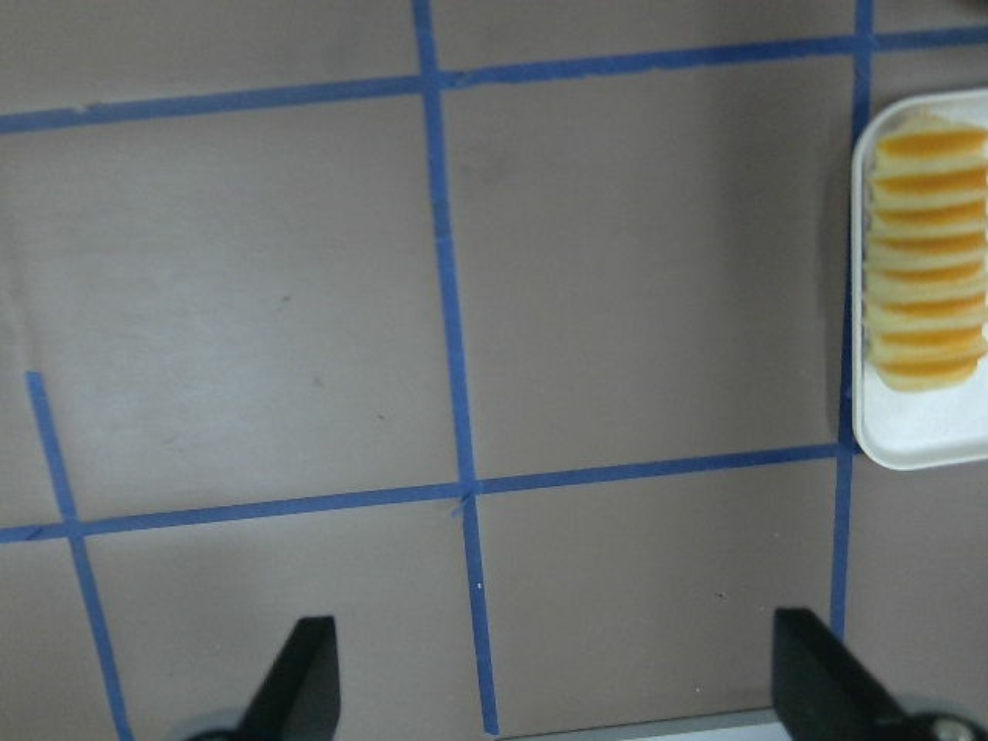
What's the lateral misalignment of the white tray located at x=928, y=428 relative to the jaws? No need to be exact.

26 cm to the right.

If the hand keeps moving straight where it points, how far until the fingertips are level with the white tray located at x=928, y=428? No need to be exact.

29 cm.

